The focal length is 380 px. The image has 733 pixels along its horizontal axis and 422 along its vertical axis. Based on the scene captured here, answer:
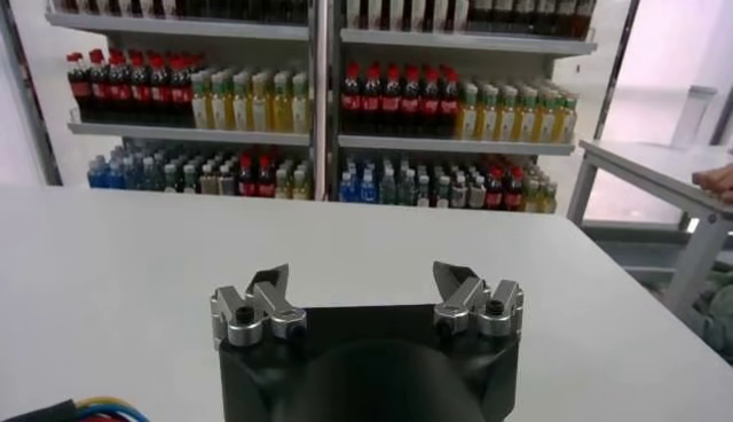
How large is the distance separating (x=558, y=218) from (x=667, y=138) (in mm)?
1903

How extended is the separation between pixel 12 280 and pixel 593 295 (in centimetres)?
62.8

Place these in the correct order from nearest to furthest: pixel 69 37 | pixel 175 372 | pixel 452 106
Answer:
pixel 175 372 → pixel 452 106 → pixel 69 37

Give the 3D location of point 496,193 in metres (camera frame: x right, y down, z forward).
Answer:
(0.475, -0.084, 1.434)

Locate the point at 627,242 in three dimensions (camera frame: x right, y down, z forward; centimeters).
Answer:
(150.8, 15.9, 221.9)

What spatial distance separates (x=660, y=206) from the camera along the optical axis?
2.158m

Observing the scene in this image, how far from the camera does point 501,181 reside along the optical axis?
1437mm

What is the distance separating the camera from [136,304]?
1.212ft

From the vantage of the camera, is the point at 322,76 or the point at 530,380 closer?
the point at 530,380

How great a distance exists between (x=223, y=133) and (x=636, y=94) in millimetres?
1966

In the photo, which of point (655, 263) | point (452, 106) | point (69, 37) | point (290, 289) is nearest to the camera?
point (290, 289)

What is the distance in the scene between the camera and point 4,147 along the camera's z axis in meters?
2.016

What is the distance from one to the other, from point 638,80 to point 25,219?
235.6 cm

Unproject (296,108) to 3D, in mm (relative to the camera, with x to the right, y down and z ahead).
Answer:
(-265, -379, 1346)

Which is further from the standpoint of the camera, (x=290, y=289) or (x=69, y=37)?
(x=69, y=37)

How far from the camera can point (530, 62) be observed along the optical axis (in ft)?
5.215

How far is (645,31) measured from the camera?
1.783 meters

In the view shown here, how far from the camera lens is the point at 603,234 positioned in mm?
2193

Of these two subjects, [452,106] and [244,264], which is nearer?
[244,264]

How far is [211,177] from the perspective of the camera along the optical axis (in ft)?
4.673

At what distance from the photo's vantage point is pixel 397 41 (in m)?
1.281

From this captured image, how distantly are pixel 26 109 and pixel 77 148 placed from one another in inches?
10.65

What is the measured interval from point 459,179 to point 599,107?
55.4cm
